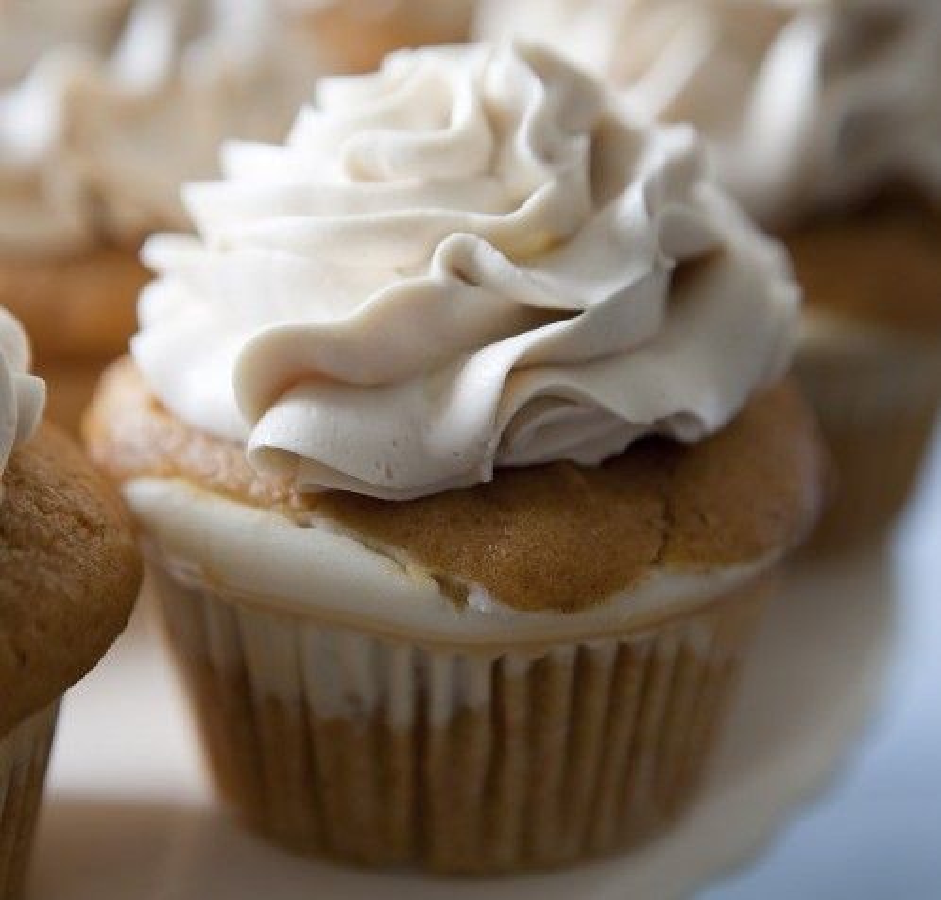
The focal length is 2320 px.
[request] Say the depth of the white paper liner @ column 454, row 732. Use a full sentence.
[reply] As far as I can tell, the white paper liner @ column 454, row 732 is 0.245 metres from the camera.
